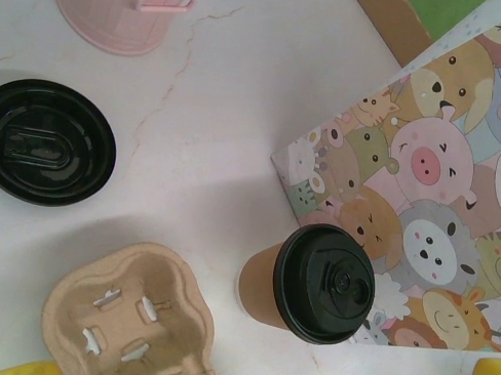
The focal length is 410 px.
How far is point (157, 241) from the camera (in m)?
0.33
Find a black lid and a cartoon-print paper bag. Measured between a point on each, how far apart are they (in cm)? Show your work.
Black lid: pixel (43, 141), depth ≈ 28.8 cm
Cartoon-print paper bag: pixel (454, 172), depth ≈ 25.6 cm
Offset across the image ≈ 28.0 cm
Depth offset = 28.8 - 25.6 = 3.2 cm
Total distance = sqrt(offset across the image^2 + depth offset^2) = sqrt(28.0^2 + 3.2^2) = 28.2 cm
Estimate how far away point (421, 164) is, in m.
0.27
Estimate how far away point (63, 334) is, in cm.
24.4
